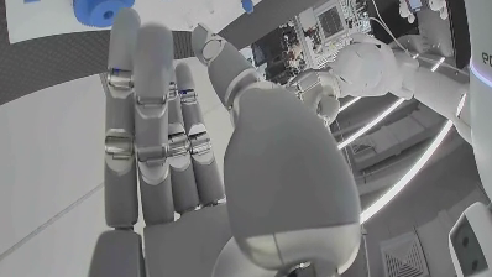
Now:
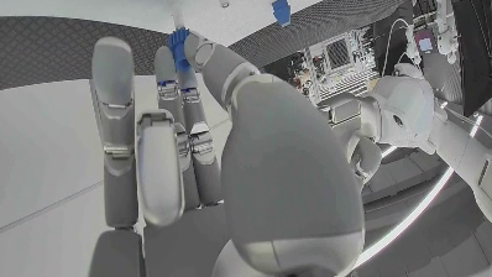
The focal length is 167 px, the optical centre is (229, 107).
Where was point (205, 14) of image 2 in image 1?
[201, 17]
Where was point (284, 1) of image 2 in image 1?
out of view
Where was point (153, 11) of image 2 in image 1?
[174, 22]
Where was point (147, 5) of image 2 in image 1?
[171, 19]
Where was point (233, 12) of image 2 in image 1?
[217, 13]
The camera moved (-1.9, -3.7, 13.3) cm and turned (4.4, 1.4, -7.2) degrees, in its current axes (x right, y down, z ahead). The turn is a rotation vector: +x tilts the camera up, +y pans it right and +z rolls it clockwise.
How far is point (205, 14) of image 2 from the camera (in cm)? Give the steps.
Same point in image 1: (201, 17)
Lens distortion: too large to triangulate
Depth ≈ 16.7 cm
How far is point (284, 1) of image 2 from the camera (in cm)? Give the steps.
Same point in image 1: out of view, so can't triangulate
Depth ≈ 17.7 cm
